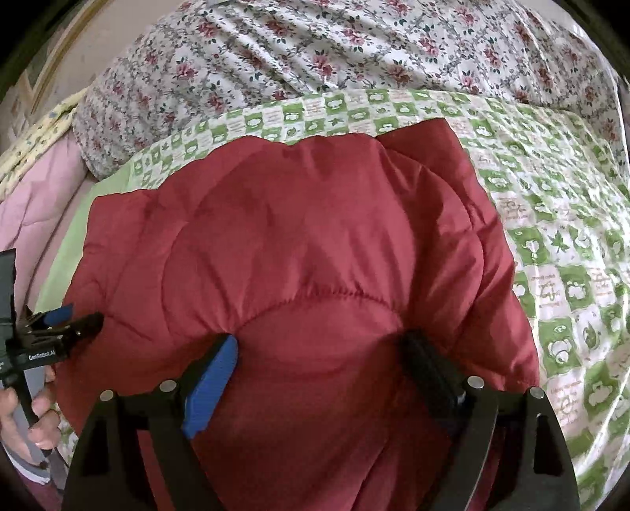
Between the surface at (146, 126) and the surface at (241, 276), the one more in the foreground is the surface at (241, 276).
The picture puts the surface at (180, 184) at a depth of 16 centimetres.
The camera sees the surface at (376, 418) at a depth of 8 centimetres.
